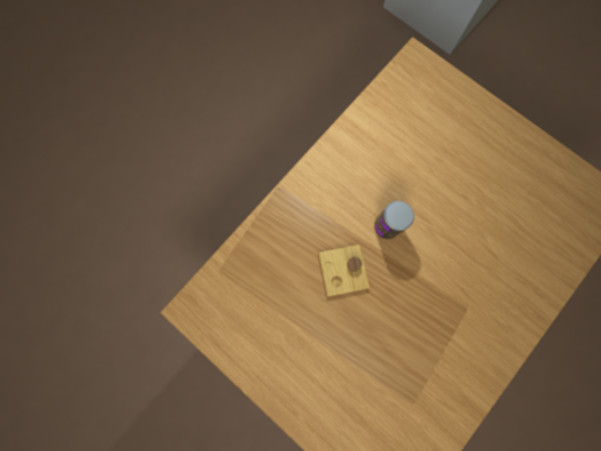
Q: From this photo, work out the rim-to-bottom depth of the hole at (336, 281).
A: 1.1 cm
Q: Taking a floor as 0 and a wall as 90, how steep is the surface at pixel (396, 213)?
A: 0°
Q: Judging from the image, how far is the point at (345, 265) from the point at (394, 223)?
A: 16.6 cm
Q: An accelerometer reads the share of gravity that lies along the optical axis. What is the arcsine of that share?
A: 78°
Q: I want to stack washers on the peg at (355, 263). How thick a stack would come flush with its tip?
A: 1.7 cm
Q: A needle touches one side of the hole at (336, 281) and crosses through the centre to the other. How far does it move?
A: 2.6 cm
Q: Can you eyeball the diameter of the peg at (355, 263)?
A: 3.3 cm
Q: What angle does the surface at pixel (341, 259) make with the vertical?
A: 90°
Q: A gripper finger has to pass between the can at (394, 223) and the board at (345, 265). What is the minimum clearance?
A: 5.2 cm
